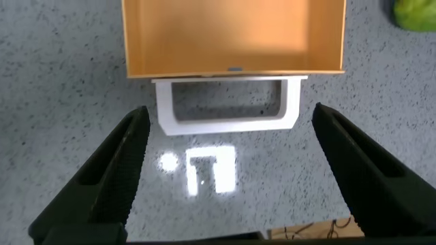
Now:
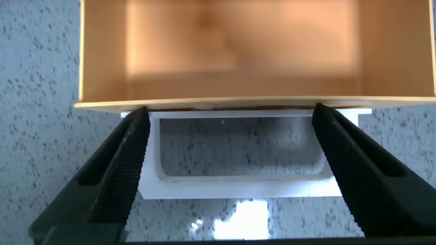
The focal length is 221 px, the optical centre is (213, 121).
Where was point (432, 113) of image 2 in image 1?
[356, 0]
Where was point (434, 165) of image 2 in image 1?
[353, 38]
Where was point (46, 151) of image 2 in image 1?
[67, 22]
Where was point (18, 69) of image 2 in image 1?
out of view
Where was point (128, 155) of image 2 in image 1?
on the gripper
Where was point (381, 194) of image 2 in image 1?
on the gripper
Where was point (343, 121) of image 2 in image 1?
on the gripper
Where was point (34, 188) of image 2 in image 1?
[61, 54]
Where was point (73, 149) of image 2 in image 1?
[90, 21]
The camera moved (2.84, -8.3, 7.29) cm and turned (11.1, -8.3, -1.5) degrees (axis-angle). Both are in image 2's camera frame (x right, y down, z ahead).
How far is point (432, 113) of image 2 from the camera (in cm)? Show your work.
In image 1: (356, 0)
Lens distortion: small
With the camera's turn undone = (356, 0) rotated by (-11.1, 8.3, 1.5) degrees = (394, 45)
Parallax in y = 45 - 113 = -68 px
Pixels from centre = 45 - 121 = -76 px
Depth = (focal length * move down - pixels from centre * move ahead) / parallax = (221 * (-8.3) - (-76) * 7.29) / (-68) = (-1834.3 - (-554.04)) / (-68) = -1280.26 / (-68) = 18.8 cm
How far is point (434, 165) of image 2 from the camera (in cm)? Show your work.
In image 1: (353, 38)
Lens distortion: small
With the camera's turn undone = (353, 38) rotated by (-11.1, 8.3, 1.5) degrees = (395, 82)
Parallax in y = 82 - 165 = -83 px
Pixels from centre = 82 - 121 = -39 px
Depth = (focal length * move down - pixels from centre * move ahead) / parallax = (221 * (-8.3) - (-39) * 7.29) / (-83) = (-1834.3 - (-284.31)) / (-83) = -1549.99 / (-83) = 18.7 cm
